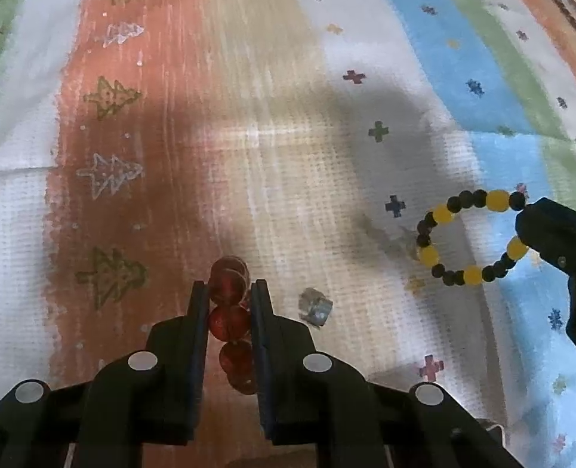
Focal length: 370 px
Question: How much extra depth does the spot at pixel (342, 62) have over the spot at pixel (357, 251), in centimeters?
Answer: 4.8

Question: Compared with the spot at pixel (220, 392), is the spot at pixel (154, 9) farther from the camera? Reply YES or NO.
Answer: YES

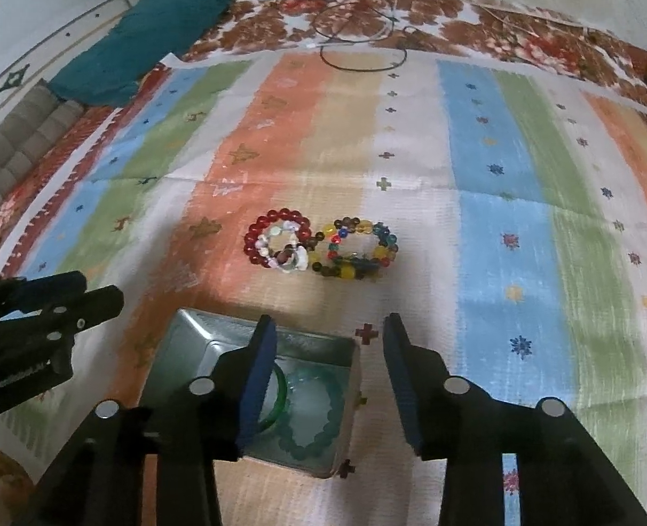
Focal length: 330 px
Question: How much extra depth does the spot at pixel (304, 64) have over the spot at pixel (242, 176), in centimeters?
Answer: 16.3

Question: Compared with the spot at pixel (187, 37), is the spot at pixel (461, 305) farther from the camera? Reply YES or NO.
Answer: NO

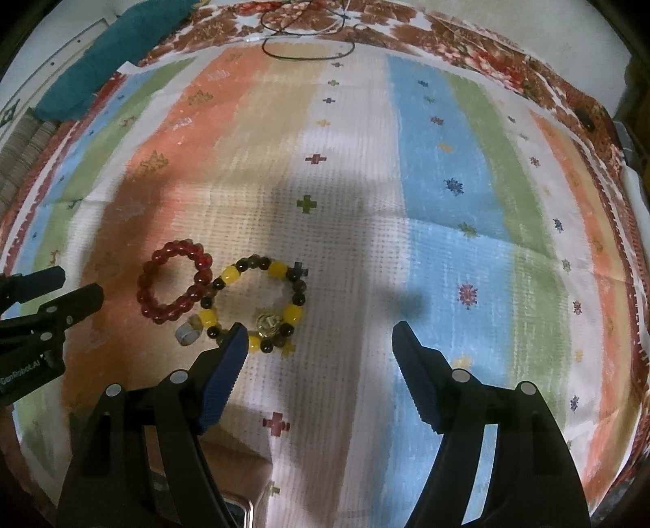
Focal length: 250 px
Question: Compared with the spot at pixel (143, 116), is the spot at pixel (398, 371) farther from the camera? Reply YES or NO.
Answer: NO

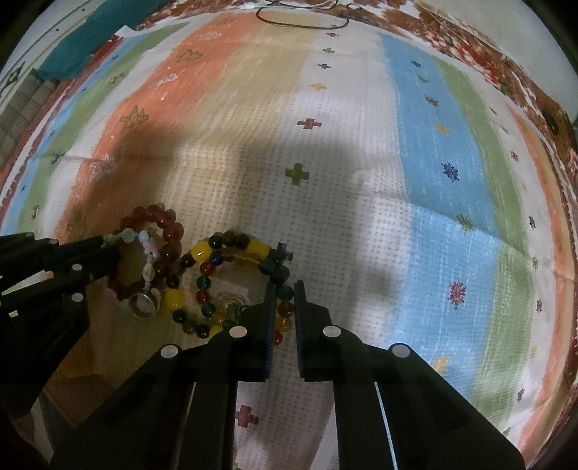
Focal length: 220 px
Question: Compared with the spot at pixel (193, 363), is the spot at pixel (441, 265) farther from the camera? Reply YES or NO.
Answer: YES

